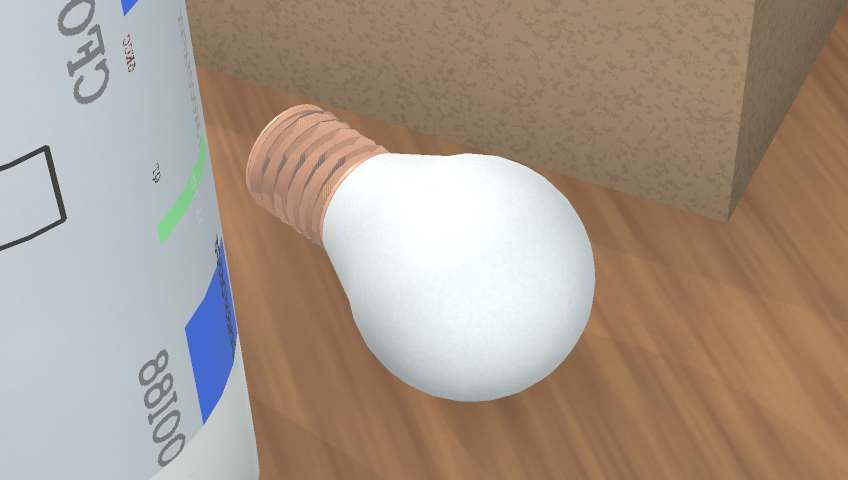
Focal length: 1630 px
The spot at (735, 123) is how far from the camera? 14.0 in
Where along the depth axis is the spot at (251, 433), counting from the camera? 12.5 in
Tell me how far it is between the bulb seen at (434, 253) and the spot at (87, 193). 3.5 in
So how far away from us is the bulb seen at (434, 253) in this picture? 12.1 in
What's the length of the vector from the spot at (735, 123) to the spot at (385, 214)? 3.4 in
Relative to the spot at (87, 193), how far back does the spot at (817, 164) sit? 6.2 in
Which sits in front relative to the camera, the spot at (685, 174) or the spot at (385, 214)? the spot at (385, 214)
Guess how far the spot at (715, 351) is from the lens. 13.6 in
